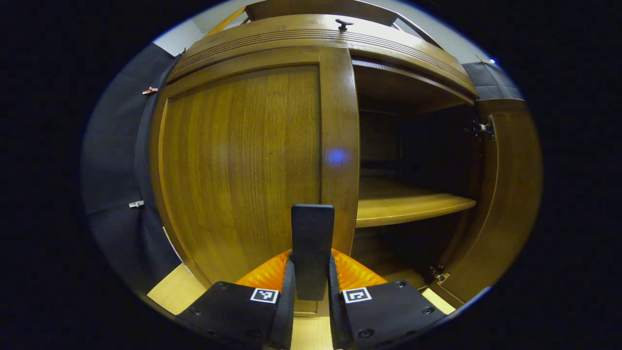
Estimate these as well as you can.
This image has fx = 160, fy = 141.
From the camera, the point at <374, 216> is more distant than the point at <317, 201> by 1.3 inches.
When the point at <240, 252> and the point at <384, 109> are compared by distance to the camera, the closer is the point at <240, 252>.
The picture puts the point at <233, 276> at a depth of 6.7 inches.
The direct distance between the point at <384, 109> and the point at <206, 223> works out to 21.1 inches.
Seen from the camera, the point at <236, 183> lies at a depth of 5.6 inches.
